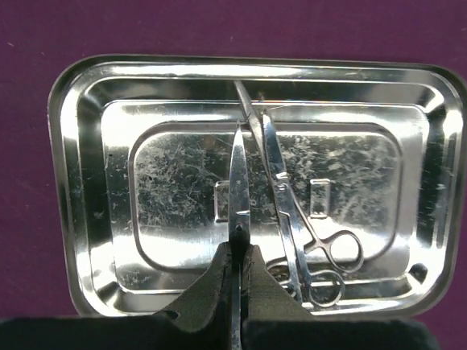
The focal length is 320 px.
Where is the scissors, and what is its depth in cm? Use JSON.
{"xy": [261, 128], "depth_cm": 18.7}
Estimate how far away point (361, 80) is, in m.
0.187
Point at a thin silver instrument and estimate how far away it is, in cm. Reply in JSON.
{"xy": [237, 179], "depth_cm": 14.0}
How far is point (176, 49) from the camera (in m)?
0.175
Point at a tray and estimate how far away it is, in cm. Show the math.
Position in the image: (376, 136)
Edges: (57, 185), (464, 185)
Size in the image = 464 − 57 = 407 px
Actual size ≈ 25.4 cm
Depth = focal length × actual size ÷ size in the image = 320 × 25.4 ÷ 407 = 20.0 cm
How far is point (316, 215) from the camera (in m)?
0.202
